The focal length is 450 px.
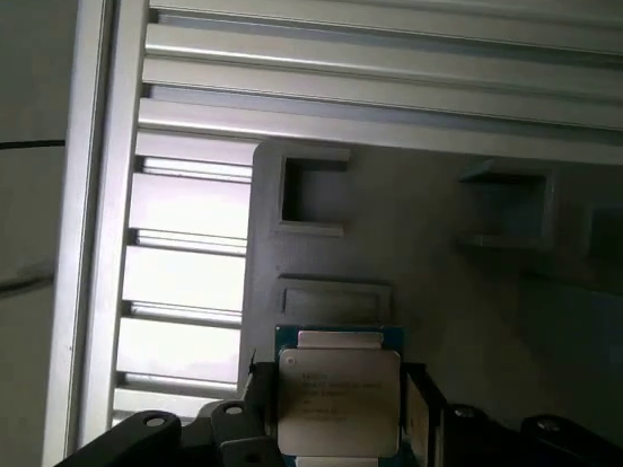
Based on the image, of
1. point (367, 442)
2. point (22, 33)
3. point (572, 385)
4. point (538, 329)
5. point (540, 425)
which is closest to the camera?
point (540, 425)

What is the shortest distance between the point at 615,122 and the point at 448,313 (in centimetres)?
13.7

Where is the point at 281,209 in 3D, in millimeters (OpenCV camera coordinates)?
(-13, -11, 197)

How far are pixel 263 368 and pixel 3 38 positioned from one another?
128.5 centimetres

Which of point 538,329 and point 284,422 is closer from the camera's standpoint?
point 284,422

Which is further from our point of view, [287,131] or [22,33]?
[22,33]

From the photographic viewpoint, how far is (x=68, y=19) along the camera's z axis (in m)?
1.070

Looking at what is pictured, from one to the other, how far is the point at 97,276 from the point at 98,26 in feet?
0.440

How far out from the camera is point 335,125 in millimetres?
240

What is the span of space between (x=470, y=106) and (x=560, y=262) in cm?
9.6

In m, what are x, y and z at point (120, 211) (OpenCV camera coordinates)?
(-0.104, -0.012, 0.240)

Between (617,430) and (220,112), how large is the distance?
0.899 ft

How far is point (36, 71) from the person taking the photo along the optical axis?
42.23 inches

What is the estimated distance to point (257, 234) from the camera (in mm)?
234

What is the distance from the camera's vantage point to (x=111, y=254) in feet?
0.788

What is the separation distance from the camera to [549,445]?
9.8 centimetres

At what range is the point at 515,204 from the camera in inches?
8.94

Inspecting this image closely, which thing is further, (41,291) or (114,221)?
(41,291)

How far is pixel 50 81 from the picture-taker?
1.073m

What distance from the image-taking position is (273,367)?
6.11 inches

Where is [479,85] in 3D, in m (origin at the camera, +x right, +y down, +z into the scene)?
(0.090, -0.080, 0.241)

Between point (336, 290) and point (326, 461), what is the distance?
8.7 centimetres

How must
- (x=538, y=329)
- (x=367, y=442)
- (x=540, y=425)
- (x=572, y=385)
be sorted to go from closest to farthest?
(x=540, y=425)
(x=367, y=442)
(x=538, y=329)
(x=572, y=385)
